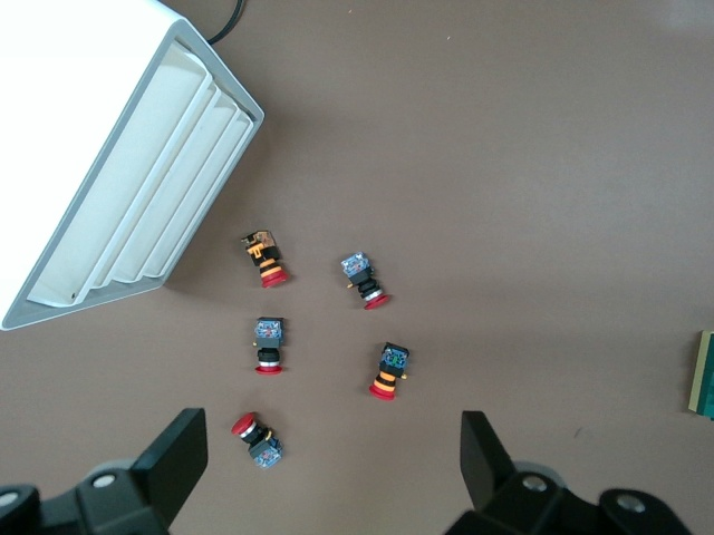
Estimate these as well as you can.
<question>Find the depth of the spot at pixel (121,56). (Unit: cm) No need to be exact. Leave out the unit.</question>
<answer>32</answer>
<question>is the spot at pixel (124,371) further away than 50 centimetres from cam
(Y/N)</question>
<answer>Y</answer>
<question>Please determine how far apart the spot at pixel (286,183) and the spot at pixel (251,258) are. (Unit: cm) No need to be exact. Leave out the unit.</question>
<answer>12</answer>
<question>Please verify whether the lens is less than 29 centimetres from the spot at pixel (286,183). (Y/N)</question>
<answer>N</answer>
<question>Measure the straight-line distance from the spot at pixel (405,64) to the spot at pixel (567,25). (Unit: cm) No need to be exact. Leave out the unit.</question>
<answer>23</answer>
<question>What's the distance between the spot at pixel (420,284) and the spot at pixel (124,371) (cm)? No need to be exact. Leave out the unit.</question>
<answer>45</answer>
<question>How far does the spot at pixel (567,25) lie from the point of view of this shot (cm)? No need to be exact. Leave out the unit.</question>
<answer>59</answer>
